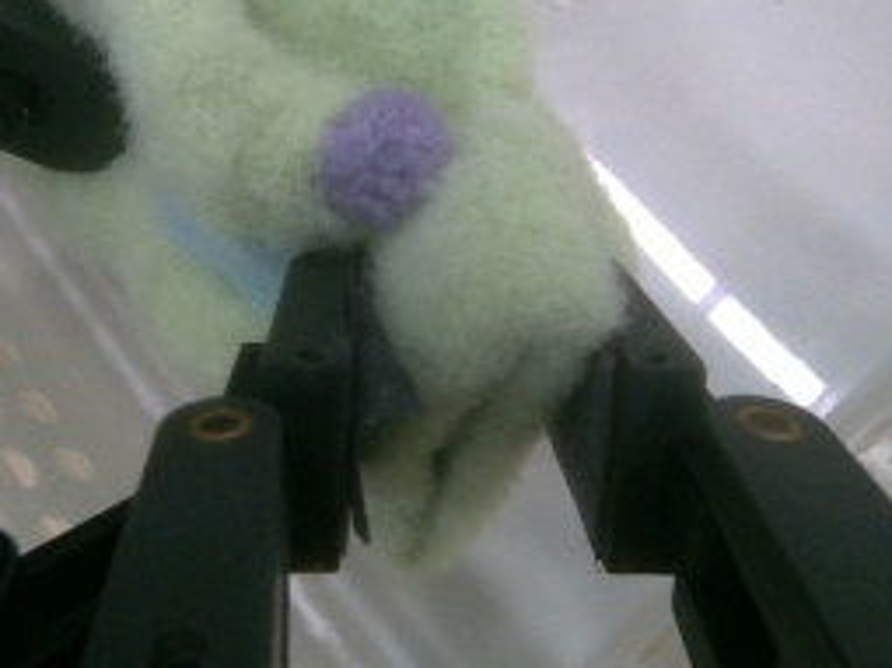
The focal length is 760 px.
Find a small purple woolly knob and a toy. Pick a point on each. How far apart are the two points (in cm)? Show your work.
Small purple woolly knob: at (386, 155), depth ≈ 8.5 cm
Toy: at (337, 127), depth ≈ 8.5 cm
Offset in the image plane ≈ 0.6 cm
Depth offset = 8.5 - 8.5 = 0.0 cm
Straight-line distance = √(offset in the image plane² + depth offset²) = √(0.6² + 0.0²) = 0.6 cm
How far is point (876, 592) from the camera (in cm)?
5.0
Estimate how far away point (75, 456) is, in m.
0.157
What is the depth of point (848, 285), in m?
0.141
